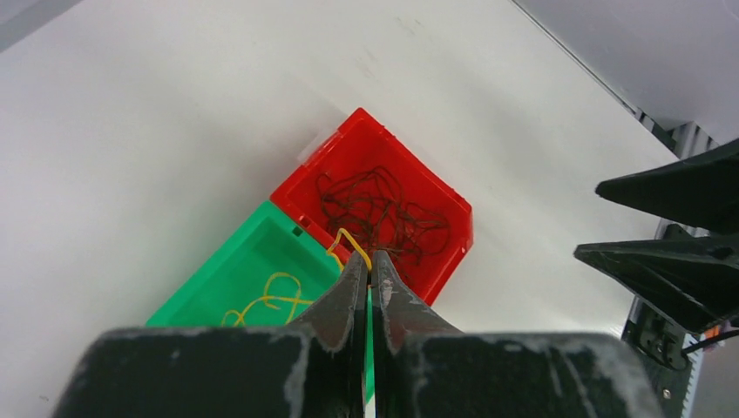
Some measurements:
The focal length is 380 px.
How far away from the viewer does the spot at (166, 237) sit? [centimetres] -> 33 centimetres.
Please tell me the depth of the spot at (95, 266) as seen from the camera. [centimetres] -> 31 centimetres.
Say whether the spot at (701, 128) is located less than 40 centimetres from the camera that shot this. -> No.
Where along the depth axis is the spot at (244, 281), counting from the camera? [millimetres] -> 344 millimetres.
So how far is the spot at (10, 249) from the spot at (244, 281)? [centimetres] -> 18 centimetres.
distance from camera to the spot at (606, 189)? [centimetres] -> 29 centimetres.
